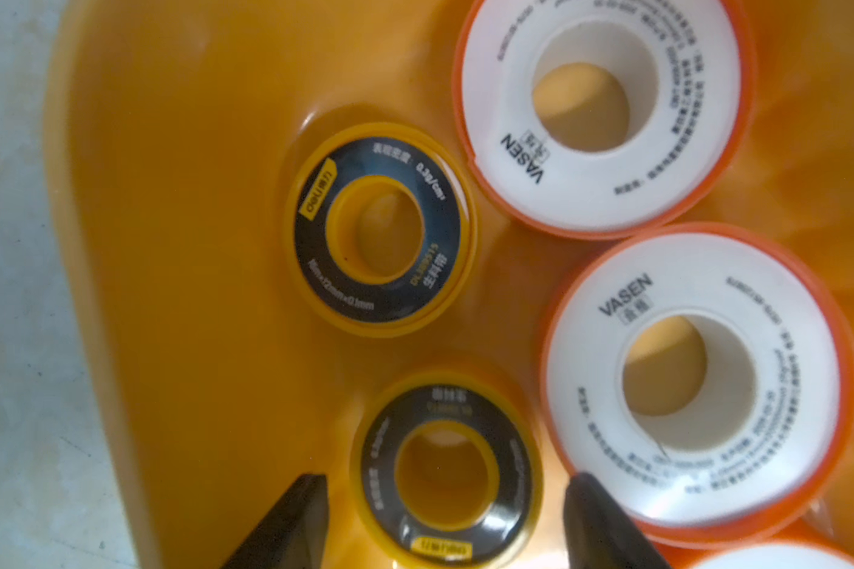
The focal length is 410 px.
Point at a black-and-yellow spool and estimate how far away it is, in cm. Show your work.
Position in the image: (379, 161)
Endpoints: (290, 260), (470, 198)
Size in pixels = √((470 - 290)² + (260 - 198)²) = 190 px
Actual size ≈ 5.3 cm
Distance from the camera = focal length × actual size / size in pixels = 410 × 5.3 / 190 = 11.4 cm
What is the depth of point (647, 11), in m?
0.097
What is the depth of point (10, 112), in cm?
15.6
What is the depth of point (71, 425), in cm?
15.2
